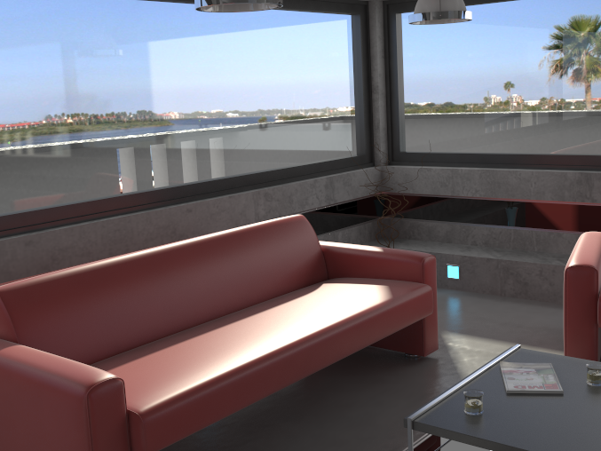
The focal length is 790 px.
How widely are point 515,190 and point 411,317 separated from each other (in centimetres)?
236

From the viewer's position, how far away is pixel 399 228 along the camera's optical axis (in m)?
7.24

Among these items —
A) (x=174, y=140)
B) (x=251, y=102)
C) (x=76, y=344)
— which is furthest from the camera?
(x=251, y=102)

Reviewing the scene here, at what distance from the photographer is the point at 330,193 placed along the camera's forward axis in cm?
668

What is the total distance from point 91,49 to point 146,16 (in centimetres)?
51

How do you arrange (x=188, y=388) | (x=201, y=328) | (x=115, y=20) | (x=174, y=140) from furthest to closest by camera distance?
1. (x=174, y=140)
2. (x=115, y=20)
3. (x=201, y=328)
4. (x=188, y=388)

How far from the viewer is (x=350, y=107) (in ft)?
23.2

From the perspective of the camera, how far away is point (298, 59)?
6459 mm

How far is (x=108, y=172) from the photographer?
5080mm

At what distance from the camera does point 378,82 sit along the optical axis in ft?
23.3

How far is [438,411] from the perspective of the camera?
3.13m

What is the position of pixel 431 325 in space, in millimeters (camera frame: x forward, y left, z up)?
(4878, -815, -618)

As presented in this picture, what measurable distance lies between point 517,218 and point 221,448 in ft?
11.8

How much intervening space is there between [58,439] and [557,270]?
161 inches

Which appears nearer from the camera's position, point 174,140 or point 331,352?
point 331,352

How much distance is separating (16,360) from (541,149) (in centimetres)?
463

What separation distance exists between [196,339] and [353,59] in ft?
12.7

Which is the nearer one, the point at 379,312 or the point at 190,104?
the point at 379,312

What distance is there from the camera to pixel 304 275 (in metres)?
5.04

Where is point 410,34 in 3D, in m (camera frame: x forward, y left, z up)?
(7.04, -0.99, 1.72)

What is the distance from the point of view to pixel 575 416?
9.88ft

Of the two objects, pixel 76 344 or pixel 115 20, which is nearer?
pixel 76 344

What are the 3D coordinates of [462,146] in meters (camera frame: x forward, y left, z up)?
(6.90, -1.43, 0.69)
